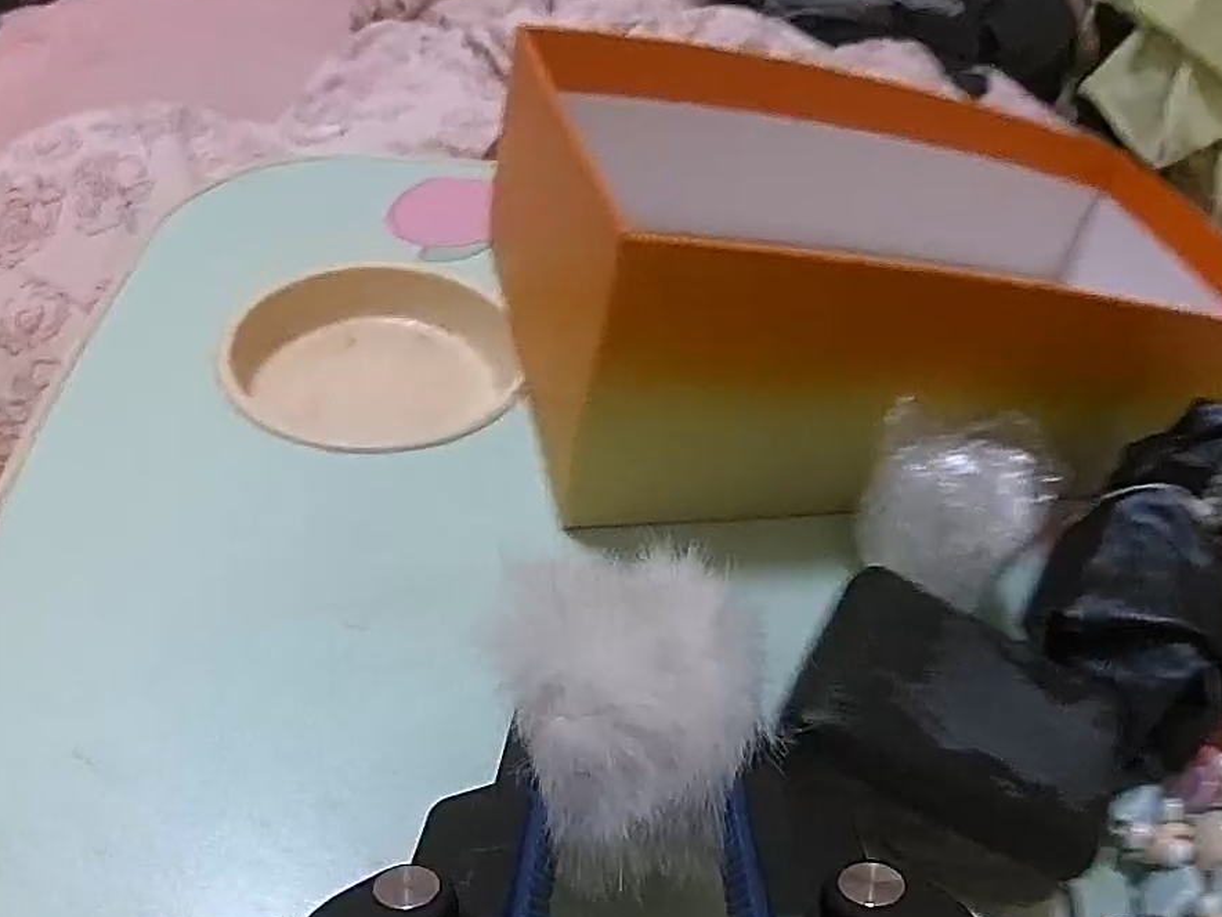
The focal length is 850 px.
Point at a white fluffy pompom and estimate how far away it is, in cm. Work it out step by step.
Pixel: (624, 664)
Opposite edges: (519, 733), (760, 696)
Size in pixels = sqrt((760 - 519)**2 + (733 - 696)**2) = 244 px
Physical size ~ 2.9 cm
Depth = focal length * physical size / size in pixels = 850 * 2.9 / 244 = 10.1 cm
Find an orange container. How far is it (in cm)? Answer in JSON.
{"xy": [740, 252], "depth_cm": 13.0}
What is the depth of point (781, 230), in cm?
27.1
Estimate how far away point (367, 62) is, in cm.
68.0
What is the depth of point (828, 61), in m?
0.651
